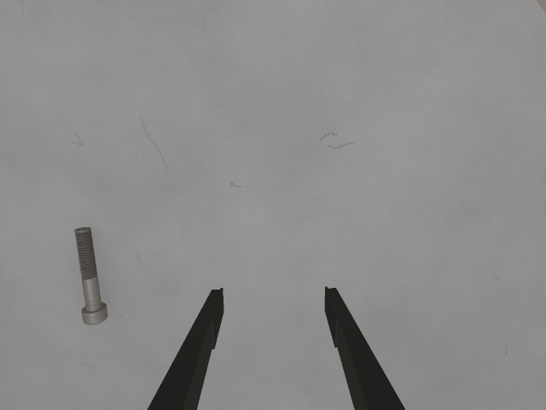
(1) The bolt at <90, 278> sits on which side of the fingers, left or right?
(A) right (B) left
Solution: B
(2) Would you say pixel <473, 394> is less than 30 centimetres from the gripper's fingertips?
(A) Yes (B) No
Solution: A
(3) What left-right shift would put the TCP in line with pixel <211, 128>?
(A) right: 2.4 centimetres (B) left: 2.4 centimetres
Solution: B
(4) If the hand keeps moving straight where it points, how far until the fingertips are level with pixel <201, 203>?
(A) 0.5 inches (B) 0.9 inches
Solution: A
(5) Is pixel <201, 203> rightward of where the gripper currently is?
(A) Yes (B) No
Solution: B
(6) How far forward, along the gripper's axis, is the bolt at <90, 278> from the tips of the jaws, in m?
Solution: 0.006 metres
